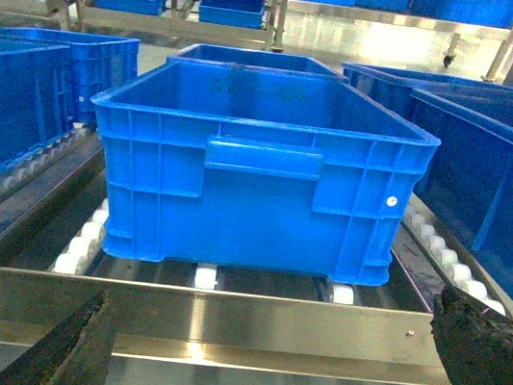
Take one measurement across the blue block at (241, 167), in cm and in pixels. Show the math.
Physical size: about 29.0 cm
Edge pixels: (106, 153), (413, 186)
Size in pixels = sqrt((413 - 106)^2 + (186 - 153)^2) = 309 px
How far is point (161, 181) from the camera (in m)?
0.367
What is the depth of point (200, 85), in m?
0.713
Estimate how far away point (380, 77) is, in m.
0.849
